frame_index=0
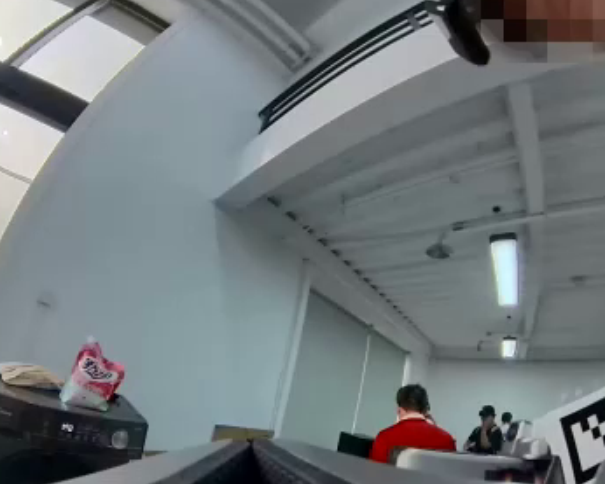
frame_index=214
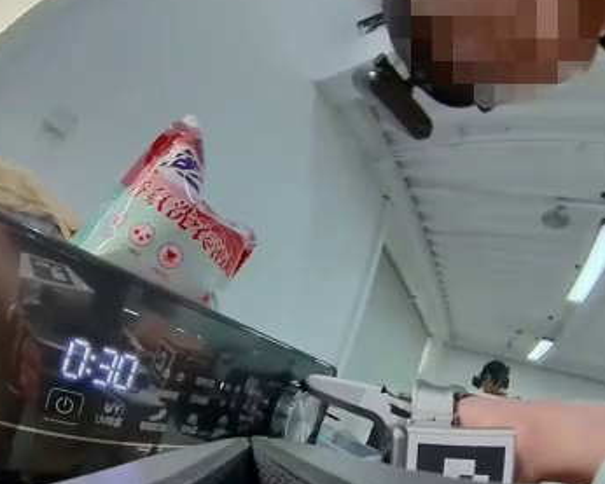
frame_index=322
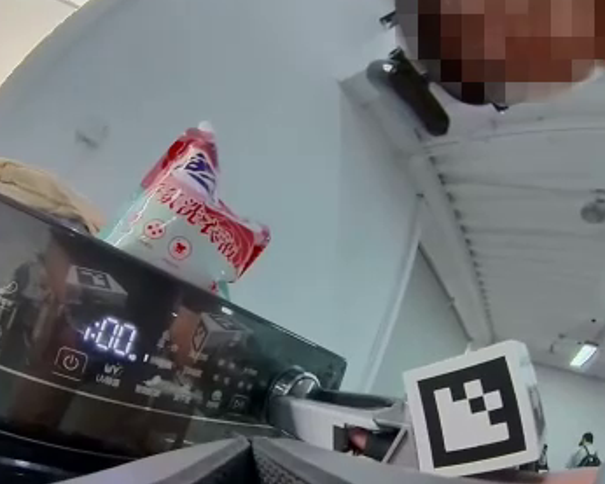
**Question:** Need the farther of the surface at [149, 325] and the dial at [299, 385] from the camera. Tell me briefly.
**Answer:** The dial at [299, 385], it's more distant.

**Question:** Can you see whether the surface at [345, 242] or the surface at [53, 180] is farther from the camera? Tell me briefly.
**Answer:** The surface at [345, 242] is further.

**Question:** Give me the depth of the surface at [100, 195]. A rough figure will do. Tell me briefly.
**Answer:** That's 72 cm.

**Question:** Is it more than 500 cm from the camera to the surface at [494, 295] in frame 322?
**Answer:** nope

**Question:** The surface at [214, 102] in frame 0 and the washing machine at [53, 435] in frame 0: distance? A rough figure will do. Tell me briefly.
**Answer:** Roughly 272 cm in a straight line.

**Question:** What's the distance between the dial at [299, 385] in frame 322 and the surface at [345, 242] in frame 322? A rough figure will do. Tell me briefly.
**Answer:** Straight line: 136 cm.

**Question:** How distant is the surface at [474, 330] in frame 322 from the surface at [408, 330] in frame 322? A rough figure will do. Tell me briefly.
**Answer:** Just about 277 cm.

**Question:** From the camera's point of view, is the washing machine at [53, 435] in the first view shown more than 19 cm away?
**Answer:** yep

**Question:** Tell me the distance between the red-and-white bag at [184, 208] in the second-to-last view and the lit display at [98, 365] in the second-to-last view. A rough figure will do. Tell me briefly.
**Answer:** 18 cm

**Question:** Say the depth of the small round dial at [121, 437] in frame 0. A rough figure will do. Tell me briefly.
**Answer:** Looks like 57 cm.

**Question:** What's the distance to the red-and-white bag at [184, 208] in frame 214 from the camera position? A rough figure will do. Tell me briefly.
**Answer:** It's about 25 cm away.

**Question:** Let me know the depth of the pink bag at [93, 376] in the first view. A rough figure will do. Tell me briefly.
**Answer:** It's roughly 66 cm from the lens.

